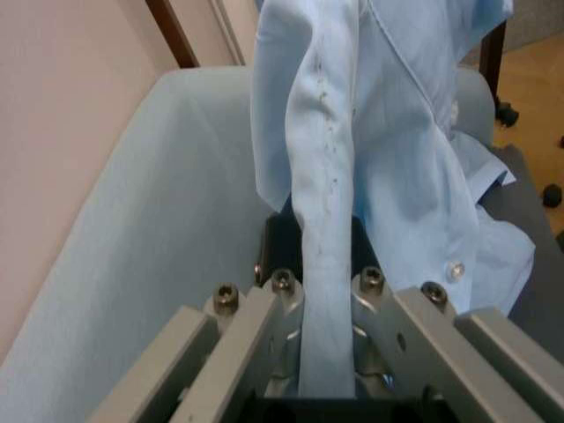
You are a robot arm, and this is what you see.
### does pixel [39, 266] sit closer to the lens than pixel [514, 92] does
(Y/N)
Y

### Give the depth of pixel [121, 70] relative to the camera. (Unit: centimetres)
59.0 cm

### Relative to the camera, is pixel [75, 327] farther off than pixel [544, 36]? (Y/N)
N

